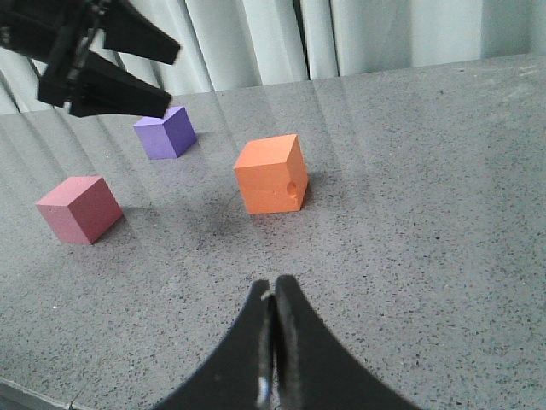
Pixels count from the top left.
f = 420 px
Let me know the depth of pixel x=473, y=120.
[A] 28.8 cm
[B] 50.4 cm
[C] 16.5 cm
[B]
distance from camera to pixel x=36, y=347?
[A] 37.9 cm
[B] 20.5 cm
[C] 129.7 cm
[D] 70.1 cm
[A]
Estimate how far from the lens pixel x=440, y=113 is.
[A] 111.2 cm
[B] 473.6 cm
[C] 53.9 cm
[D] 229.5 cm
[C]
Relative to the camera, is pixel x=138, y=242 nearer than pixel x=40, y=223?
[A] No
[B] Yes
[B]
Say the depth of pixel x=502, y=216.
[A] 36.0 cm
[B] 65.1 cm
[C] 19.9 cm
[A]
